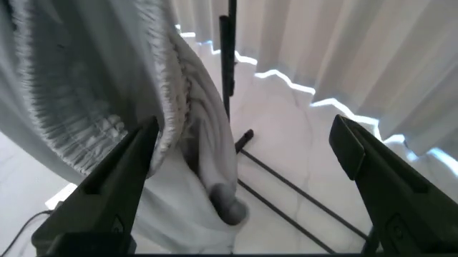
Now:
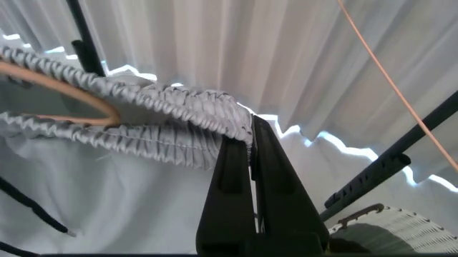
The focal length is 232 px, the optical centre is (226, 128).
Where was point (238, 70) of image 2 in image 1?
[346, 64]
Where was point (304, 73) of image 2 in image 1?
[432, 77]
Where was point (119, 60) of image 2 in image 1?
hidden
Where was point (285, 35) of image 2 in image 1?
[418, 30]
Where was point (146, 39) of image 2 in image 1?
[255, 24]
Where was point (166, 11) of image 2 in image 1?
out of view
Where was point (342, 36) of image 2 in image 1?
out of view
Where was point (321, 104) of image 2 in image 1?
[445, 116]
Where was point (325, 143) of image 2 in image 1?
[434, 163]
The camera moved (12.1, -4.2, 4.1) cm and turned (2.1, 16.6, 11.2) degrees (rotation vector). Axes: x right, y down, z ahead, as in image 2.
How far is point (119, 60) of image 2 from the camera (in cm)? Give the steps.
In image 1: hidden, so can't triangulate
Depth ≈ 152.2 cm
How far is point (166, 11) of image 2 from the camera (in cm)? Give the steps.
In image 1: out of view, so can't triangulate
Depth ≈ 115.6 cm
